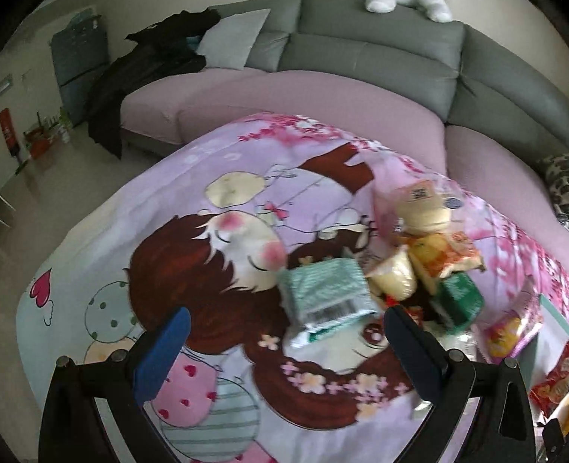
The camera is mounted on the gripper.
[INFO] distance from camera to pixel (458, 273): 16.3 cm.
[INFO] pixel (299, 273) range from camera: 16.5 cm.
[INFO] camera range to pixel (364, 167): 28.2 cm.
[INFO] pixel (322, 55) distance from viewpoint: 75.9 cm.
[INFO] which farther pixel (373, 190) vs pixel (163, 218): Pixel (373, 190).
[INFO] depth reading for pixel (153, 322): 14.9 cm.
